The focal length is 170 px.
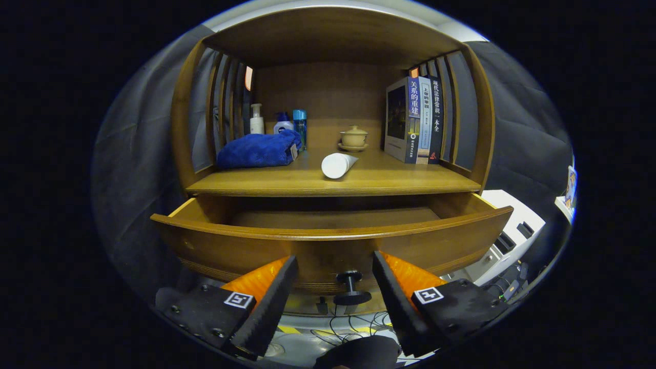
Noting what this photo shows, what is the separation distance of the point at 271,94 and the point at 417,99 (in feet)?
1.472

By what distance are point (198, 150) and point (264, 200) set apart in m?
0.233

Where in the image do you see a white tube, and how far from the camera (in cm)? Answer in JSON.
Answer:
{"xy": [336, 165], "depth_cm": 24.2}

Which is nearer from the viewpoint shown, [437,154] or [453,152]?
[453,152]

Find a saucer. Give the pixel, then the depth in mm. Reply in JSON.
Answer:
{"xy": [353, 148], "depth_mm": 457}

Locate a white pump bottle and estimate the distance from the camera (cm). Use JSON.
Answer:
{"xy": [256, 120], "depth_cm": 44.1}

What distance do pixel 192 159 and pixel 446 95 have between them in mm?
596

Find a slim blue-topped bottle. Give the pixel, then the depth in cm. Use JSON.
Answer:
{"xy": [301, 126], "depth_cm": 45.6}

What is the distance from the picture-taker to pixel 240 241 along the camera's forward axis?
128mm

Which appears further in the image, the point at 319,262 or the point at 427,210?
the point at 427,210

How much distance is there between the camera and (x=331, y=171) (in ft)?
0.805

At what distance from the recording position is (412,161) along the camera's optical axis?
362 millimetres

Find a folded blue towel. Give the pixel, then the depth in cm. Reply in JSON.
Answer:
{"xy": [258, 150], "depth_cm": 30.5}

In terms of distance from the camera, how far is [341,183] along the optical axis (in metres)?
0.246

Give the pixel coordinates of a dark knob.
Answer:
[351, 287]

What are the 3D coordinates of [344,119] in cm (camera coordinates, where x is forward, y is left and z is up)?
(50.6, -3.8, 27.0)

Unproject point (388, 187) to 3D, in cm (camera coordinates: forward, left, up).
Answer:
(22.9, -8.0, 0.7)

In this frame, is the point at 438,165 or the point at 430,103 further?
the point at 438,165

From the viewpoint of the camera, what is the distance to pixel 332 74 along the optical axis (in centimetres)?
42.7

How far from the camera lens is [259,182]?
0.249 metres

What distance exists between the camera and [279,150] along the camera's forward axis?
30.8 cm

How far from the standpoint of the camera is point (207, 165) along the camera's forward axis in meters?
0.297

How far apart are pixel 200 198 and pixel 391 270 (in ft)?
1.063
